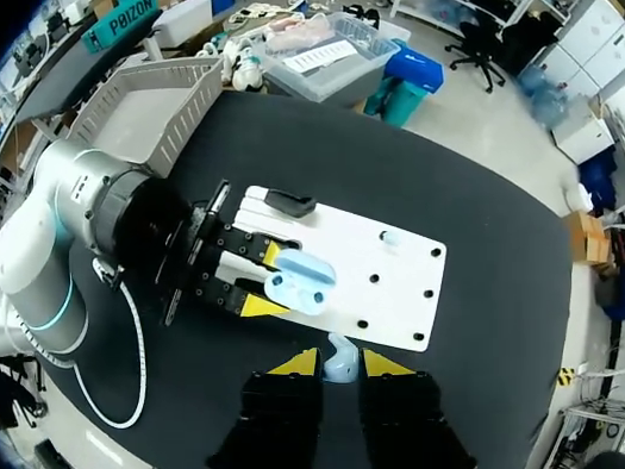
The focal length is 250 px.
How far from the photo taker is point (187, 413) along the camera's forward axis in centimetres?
26.1

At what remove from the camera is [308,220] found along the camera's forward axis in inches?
13.21

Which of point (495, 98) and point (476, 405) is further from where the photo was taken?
point (495, 98)

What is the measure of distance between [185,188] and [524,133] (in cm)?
242.4

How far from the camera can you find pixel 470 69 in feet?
5.447

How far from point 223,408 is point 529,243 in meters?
0.592

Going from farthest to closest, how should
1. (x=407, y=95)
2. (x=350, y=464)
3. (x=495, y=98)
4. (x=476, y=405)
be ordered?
(x=495, y=98)
(x=407, y=95)
(x=476, y=405)
(x=350, y=464)

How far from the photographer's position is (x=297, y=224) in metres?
0.334

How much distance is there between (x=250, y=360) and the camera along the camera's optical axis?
289 mm

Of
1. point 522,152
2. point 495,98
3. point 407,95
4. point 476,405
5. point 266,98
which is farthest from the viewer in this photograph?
point 495,98

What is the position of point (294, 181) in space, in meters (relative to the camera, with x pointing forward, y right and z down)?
(0.361, -0.027, -0.077)

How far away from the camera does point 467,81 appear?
62.36 inches

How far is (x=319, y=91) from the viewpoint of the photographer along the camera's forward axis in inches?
20.68

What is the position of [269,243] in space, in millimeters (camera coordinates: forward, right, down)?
(198, -34, 7)

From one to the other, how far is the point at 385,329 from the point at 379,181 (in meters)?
0.215

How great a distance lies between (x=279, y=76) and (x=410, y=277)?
589 mm

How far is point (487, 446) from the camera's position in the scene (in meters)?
0.238

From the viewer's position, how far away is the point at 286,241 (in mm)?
299

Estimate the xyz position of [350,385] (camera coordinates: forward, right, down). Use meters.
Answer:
(0.282, 0.045, 0.196)

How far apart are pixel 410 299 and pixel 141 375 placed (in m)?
0.415

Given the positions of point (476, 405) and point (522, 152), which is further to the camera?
point (522, 152)

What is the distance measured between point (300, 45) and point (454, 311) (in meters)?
0.799

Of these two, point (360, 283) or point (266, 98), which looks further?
point (266, 98)
